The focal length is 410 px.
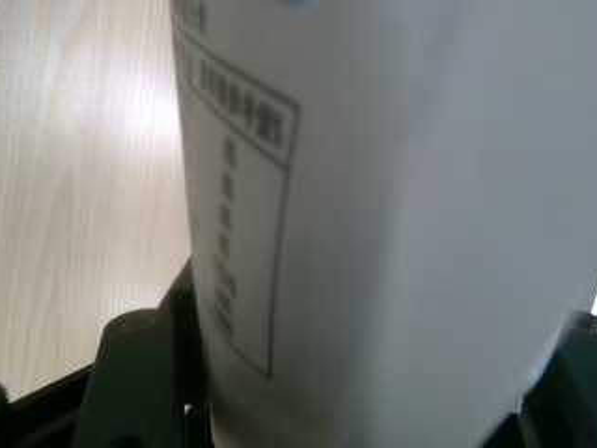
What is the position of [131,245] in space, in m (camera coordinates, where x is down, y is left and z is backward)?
(0.014, 0.106, -0.257)

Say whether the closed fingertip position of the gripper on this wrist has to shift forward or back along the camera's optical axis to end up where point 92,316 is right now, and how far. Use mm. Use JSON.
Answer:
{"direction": "forward", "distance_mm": 113}

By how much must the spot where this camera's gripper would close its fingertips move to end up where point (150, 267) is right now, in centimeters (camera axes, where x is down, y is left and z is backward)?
(2.5, 11.4, -17.8)

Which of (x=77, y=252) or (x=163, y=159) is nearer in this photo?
(x=77, y=252)

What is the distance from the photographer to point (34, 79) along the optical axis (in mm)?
154

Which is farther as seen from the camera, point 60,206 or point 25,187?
point 60,206

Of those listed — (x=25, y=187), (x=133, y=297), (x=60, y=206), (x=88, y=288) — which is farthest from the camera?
(x=133, y=297)

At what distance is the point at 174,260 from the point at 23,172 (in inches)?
7.27

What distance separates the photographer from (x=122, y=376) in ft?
0.20

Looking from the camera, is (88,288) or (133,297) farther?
(133,297)

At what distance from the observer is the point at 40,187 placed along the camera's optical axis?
0.548 ft

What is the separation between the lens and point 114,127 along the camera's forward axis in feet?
0.71

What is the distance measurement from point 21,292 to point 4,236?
0.091ft

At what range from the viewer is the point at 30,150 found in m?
0.16

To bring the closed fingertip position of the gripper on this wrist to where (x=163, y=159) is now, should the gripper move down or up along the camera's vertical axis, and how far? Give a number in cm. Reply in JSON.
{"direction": "up", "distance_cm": 5.1}

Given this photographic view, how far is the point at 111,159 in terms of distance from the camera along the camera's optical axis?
0.22 m

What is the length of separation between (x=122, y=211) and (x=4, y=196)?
0.289 feet

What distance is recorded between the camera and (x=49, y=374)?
195mm

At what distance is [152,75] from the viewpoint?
24.4cm

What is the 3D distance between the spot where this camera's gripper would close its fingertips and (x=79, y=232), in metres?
0.14

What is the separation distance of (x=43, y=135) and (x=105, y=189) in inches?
2.14

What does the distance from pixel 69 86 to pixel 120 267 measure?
11.4 cm

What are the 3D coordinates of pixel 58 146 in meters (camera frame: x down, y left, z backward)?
(-0.034, 0.104, -0.175)

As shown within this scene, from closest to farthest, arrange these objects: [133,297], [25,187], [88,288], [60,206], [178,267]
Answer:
[25,187] → [60,206] → [88,288] → [133,297] → [178,267]

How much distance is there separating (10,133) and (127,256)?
0.392 feet

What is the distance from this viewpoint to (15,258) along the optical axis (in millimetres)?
161

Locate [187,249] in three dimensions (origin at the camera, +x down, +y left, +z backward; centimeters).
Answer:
(2.2, 9.8, -35.9)
